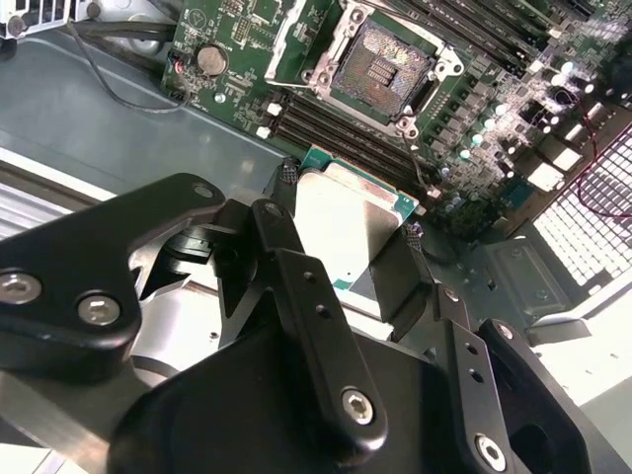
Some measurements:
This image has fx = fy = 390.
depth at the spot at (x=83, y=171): 19 centimeters.
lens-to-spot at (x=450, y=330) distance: 10 centimeters.
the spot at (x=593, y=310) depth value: 24 centimeters.
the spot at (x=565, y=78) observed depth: 28 centimeters.
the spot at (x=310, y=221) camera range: 15 centimeters.
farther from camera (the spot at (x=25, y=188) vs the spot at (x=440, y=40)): The spot at (x=440, y=40).
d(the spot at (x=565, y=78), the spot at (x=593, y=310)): 17 centimeters.
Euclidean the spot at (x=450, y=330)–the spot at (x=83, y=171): 18 centimeters.
